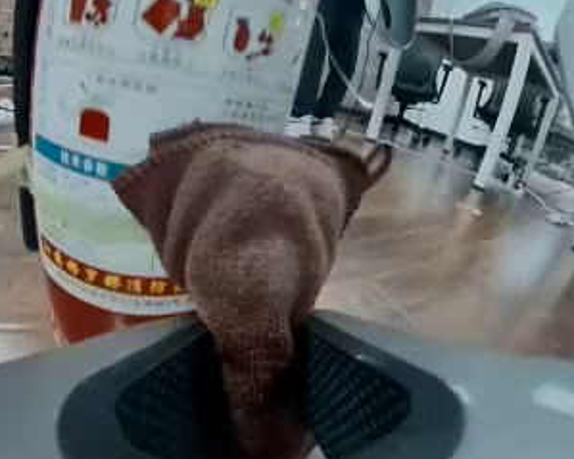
how far away is the bunched brown terry cloth at pixel (252, 242) from point (340, 296)
Report lengths in mm. Leave out the unit. Answer: 277
Does point (125, 45) fall at a range of less than 100mm from the camera? True or false? Answer: true
Give me the depth of point (240, 258). Report lengths in mm. Leave out the unit. Answer: 95
